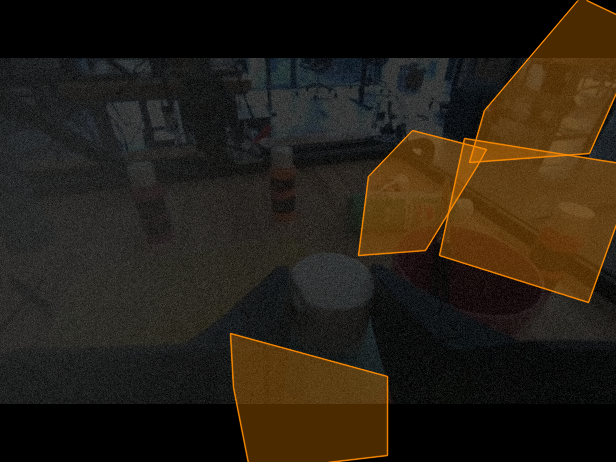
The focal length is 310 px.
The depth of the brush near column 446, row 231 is eight inches.
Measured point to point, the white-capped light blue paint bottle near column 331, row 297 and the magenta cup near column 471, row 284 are six inches apart.
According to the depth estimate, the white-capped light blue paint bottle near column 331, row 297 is four inches from the camera.
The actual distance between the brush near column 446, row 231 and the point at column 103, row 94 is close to sixty inches.
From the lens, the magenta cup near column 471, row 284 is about eight inches away.
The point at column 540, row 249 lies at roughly twelve inches from the camera.
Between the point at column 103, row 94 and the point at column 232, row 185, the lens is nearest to the point at column 232, row 185.
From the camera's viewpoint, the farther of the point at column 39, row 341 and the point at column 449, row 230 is the point at column 39, row 341.
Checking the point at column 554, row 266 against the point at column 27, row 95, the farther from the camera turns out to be the point at column 27, row 95.
